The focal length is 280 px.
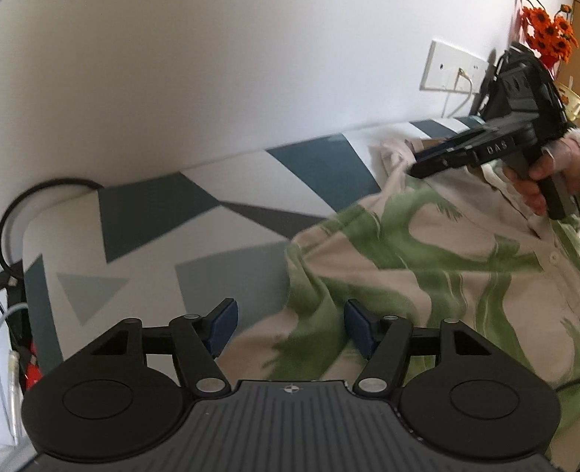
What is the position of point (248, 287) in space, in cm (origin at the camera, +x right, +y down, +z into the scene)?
(-2.7, 3.4, 17.8)

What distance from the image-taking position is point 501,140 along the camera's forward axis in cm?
17.8

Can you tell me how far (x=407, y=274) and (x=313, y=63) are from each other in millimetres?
230

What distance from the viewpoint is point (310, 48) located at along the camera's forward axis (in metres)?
0.236

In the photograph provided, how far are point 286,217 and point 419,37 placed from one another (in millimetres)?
344

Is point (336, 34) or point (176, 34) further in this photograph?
point (336, 34)

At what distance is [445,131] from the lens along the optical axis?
40.4cm

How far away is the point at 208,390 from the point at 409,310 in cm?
13.4

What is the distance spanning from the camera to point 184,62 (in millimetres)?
183

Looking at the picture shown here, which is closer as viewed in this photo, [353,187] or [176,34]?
[176,34]

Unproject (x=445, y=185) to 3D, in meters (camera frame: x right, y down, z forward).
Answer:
(0.169, -0.055, 0.261)

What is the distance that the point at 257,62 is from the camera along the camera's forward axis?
22.0cm

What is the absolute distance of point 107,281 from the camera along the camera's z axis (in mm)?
170

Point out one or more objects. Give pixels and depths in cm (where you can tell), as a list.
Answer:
- socket plate (449, 66): 36.9 cm
- patterned cover (159, 214): 21.2 cm
- beige shirt (438, 260): 18.6 cm
- black cable (29, 191)

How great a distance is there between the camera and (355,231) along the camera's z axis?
0.641 feet

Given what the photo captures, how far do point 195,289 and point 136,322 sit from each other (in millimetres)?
87

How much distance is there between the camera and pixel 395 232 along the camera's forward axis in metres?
0.203
